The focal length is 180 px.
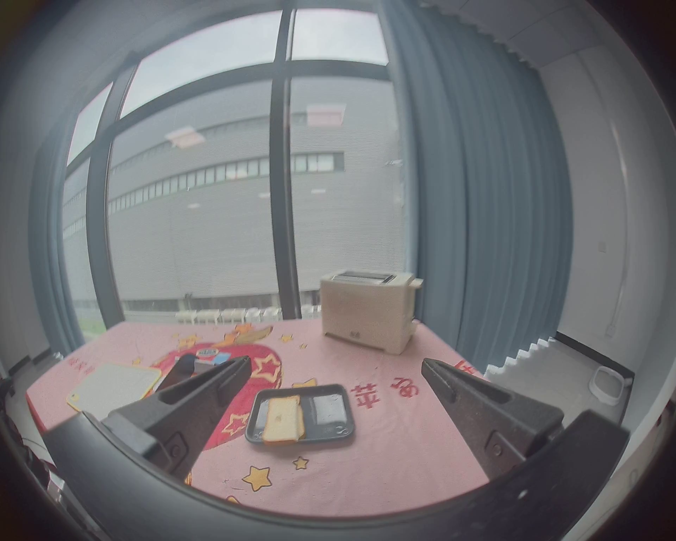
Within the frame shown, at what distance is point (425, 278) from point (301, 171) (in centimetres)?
78.5

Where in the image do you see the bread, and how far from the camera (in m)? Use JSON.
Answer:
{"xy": [283, 418], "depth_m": 0.218}

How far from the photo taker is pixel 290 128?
0.79m

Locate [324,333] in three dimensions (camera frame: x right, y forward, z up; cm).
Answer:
(-3.5, 48.7, -17.1)

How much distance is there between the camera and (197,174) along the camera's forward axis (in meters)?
0.81

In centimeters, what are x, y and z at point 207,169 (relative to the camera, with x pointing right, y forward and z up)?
(-73.2, 81.2, 57.3)

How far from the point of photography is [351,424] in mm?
213

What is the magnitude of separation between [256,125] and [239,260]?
0.77 meters

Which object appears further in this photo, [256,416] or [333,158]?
[333,158]

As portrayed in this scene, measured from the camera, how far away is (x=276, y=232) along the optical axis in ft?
2.57

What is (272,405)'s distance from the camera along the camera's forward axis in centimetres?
24.5

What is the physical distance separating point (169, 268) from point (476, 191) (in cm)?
173.9

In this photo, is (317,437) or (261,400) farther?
(261,400)

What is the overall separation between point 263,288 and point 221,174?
0.68 meters

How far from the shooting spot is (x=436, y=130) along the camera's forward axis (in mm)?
591

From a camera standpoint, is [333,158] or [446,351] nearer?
[446,351]

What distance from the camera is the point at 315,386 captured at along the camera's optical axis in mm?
292

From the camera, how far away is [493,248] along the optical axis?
0.77 metres
